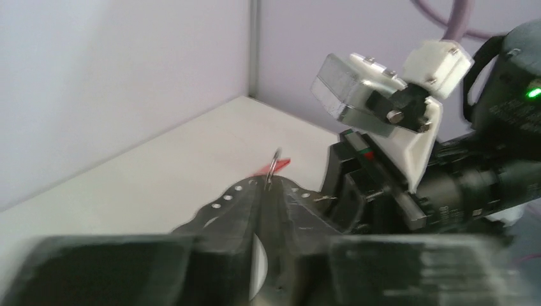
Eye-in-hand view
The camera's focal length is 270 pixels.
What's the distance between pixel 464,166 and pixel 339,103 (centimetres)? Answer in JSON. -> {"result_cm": 10.2}
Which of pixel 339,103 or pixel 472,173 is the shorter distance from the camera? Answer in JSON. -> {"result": "pixel 339,103"}
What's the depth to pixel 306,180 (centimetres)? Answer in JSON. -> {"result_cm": 70.0}
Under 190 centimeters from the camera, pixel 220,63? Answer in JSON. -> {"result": true}
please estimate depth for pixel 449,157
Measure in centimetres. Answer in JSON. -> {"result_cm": 17.7}
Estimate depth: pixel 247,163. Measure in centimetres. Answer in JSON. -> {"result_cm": 73.7}
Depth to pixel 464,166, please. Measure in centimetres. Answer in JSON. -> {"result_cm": 17.1}
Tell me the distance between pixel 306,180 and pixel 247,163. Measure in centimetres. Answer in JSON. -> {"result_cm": 16.5}
